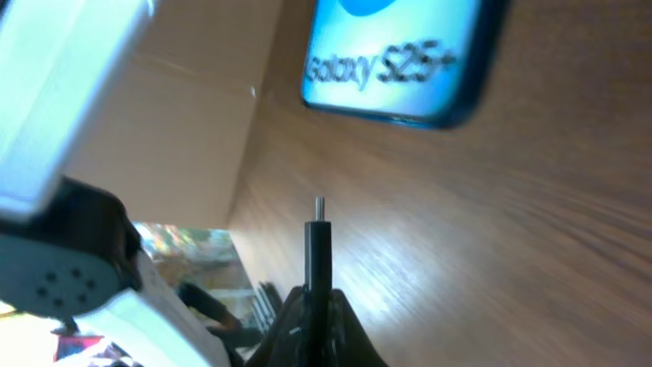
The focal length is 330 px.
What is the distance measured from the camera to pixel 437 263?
32.2 centimetres

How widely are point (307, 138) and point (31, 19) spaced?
44.0 centimetres

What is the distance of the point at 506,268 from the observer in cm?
26.5

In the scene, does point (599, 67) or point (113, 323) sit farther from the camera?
point (113, 323)

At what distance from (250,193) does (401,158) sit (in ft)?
1.648

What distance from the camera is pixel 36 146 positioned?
195 millimetres

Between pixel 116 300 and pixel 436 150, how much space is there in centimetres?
32.1

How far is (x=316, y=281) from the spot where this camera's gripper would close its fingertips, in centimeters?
1.1

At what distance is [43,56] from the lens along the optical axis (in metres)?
0.178

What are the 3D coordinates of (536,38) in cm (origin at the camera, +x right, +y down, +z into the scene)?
(17.6, -11.9, 27.0)

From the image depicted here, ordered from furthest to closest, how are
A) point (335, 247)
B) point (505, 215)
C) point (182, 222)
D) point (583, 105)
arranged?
point (182, 222) > point (335, 247) > point (505, 215) > point (583, 105)

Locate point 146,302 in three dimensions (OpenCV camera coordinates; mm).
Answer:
(-152, 103, 283)

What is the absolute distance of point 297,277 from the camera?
0.551 meters

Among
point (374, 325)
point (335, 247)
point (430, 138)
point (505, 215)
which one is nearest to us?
point (505, 215)

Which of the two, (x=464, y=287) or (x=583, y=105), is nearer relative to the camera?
(x=583, y=105)

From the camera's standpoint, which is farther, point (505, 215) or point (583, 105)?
point (505, 215)

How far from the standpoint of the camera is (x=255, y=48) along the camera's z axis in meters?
0.812

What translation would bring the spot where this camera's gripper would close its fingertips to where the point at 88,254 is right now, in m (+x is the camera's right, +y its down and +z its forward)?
(-0.161, 0.014, 0.130)

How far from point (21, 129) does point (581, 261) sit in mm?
361

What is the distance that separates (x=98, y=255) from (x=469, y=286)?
0.295m

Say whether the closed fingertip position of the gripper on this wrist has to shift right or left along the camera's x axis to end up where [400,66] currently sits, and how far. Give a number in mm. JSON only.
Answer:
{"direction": "right", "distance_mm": 18}

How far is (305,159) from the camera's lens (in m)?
0.588

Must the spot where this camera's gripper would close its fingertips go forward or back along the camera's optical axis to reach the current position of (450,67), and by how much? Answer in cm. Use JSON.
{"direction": "back", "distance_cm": 3.1}

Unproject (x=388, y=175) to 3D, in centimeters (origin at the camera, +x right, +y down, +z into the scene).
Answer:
(7.9, -0.8, 39.8)

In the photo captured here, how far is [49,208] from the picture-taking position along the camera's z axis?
236 millimetres

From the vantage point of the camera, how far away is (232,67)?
0.803 meters

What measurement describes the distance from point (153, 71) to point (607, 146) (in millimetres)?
790
